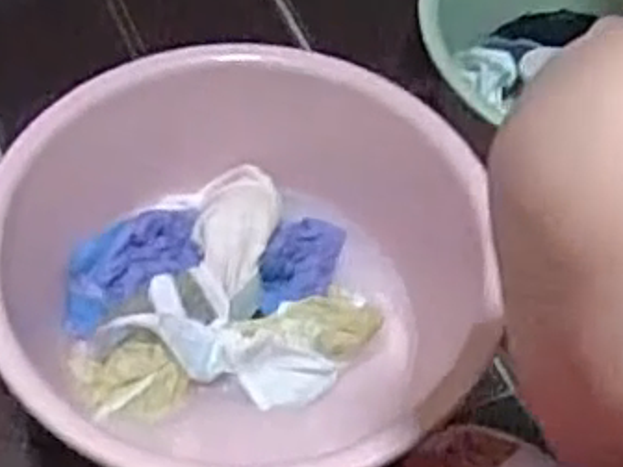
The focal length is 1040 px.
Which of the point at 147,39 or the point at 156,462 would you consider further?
the point at 147,39

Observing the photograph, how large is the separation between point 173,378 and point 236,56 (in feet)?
0.798

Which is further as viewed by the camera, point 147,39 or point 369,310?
point 147,39

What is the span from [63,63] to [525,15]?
489 millimetres

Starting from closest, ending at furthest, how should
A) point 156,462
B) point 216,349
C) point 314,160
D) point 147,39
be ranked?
point 156,462 < point 216,349 < point 314,160 < point 147,39

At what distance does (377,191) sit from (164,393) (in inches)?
9.55

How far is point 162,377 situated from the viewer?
0.733 metres

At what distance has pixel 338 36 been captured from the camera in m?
1.243

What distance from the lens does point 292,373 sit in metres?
0.758

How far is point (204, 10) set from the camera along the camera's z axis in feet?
3.631

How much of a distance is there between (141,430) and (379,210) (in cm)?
26.6

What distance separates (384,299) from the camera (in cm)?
80.3

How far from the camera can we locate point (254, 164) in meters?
0.828

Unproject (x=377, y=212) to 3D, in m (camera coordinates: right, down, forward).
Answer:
(0.053, -0.017, 0.853)

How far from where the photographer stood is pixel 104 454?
1.936 feet

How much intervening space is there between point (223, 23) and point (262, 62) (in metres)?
0.354

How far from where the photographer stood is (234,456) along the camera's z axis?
2.434 ft

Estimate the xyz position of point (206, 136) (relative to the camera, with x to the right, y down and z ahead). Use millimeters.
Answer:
(-82, -75, 803)

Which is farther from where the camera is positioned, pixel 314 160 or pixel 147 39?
pixel 147 39

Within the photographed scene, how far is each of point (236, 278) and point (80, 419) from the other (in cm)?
19.0

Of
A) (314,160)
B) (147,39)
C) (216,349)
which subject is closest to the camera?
(216,349)

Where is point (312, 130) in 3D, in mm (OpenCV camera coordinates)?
(0, -80, 809)

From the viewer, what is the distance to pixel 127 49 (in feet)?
3.638
